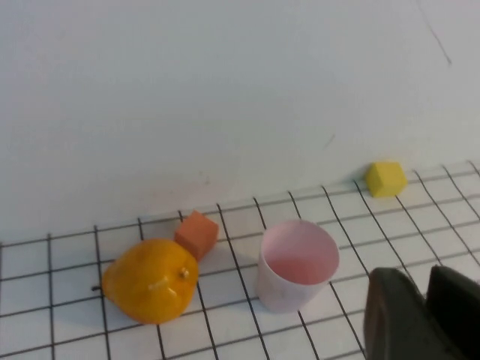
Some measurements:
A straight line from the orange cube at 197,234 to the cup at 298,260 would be 4.6 inches long.
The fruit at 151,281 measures 3.3 inches across.
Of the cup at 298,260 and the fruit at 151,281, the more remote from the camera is the cup.
